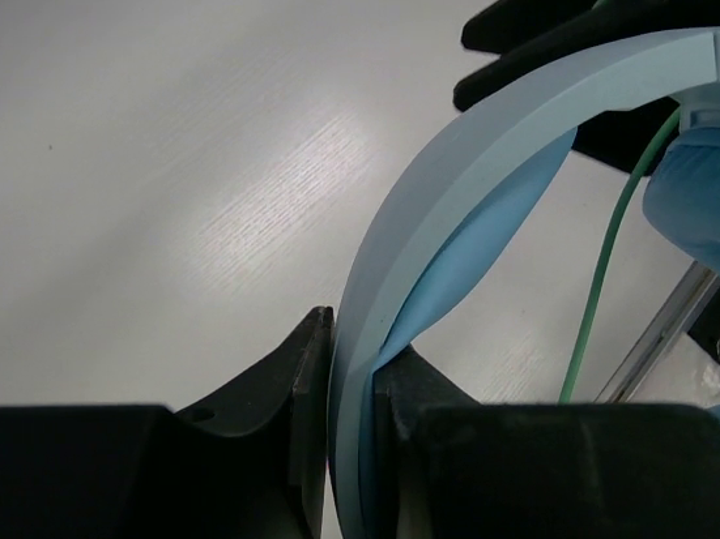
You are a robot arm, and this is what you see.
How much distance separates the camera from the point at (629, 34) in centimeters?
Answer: 15.4
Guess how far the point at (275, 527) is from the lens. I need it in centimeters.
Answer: 6.6
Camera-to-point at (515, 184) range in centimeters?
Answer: 10.1
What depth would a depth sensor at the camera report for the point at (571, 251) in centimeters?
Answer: 44.9
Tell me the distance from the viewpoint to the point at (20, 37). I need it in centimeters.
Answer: 40.8
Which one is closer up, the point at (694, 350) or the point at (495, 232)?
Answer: point at (495, 232)
